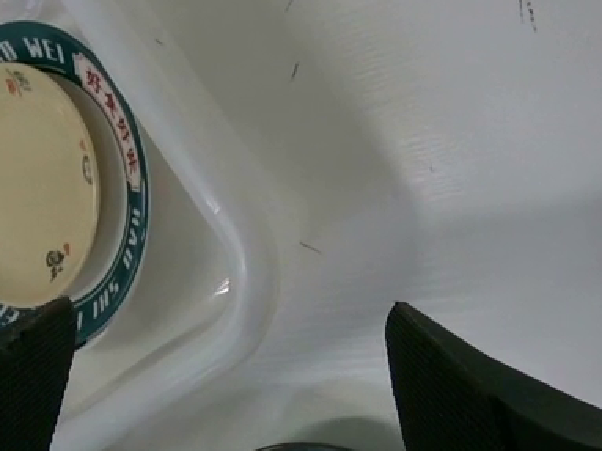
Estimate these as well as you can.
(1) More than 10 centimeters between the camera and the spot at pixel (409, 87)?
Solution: Yes
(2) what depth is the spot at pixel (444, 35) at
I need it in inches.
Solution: 12.1
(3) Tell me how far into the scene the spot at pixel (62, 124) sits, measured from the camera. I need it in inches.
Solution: 14.0
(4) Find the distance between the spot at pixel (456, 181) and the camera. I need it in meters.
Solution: 0.311
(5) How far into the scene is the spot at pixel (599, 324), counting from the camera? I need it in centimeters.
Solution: 29.2
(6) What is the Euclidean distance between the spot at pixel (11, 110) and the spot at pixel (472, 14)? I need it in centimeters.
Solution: 27.2
